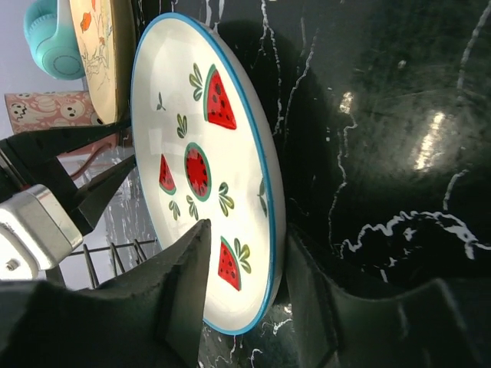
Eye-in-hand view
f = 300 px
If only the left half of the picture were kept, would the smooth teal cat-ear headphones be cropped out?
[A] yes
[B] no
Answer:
B
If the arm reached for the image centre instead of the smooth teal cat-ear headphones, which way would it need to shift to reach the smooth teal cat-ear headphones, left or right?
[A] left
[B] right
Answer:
A
